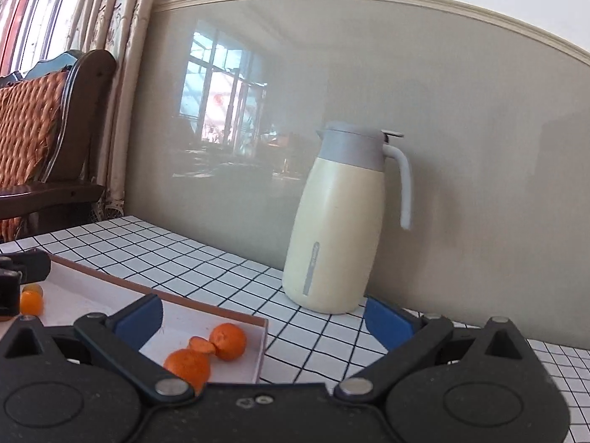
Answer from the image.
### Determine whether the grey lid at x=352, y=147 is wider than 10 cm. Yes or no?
no

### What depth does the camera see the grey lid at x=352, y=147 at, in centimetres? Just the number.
39.7

